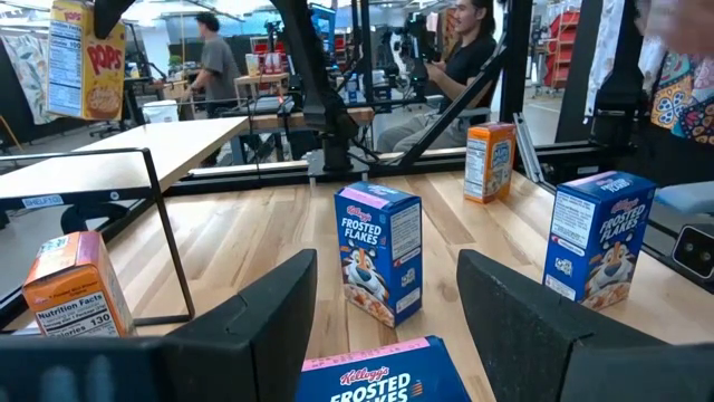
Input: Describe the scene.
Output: Small cereal boxes stand on a light wooden work surface, with black gripper jaws in the foreground. Behind the table is a busy indoor workspace with two people and various equipment. A black frame surrounds the work area.
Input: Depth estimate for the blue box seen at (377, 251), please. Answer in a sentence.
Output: The image puts the blue box seen at (377, 251) at a depth of 12.6 in.
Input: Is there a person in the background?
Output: Yes, there is.
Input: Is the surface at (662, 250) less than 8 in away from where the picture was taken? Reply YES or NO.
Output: NO.
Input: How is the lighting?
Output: The scene is brightly lit, and the tabletop is easy to see.
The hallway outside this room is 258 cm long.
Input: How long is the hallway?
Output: 258 cm
